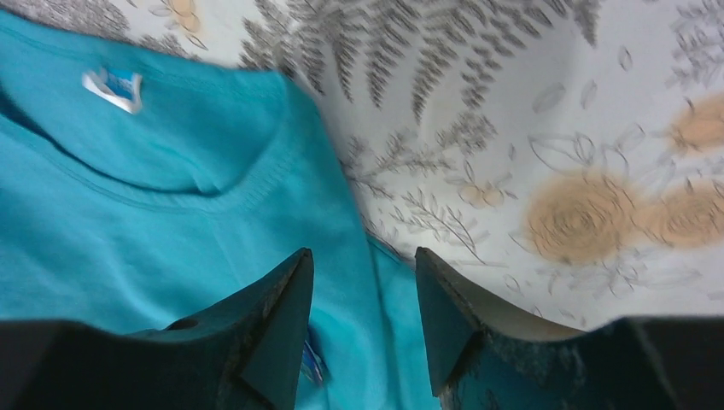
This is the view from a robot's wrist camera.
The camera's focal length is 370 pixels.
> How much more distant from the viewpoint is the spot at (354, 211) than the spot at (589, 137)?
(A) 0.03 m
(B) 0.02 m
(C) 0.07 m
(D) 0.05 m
A
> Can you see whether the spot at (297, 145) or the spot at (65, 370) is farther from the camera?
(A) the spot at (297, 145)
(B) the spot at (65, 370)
A
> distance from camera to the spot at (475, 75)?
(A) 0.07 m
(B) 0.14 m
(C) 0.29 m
B
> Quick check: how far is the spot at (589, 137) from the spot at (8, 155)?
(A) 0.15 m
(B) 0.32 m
B
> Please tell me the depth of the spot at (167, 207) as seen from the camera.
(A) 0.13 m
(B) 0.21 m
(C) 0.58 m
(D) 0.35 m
B
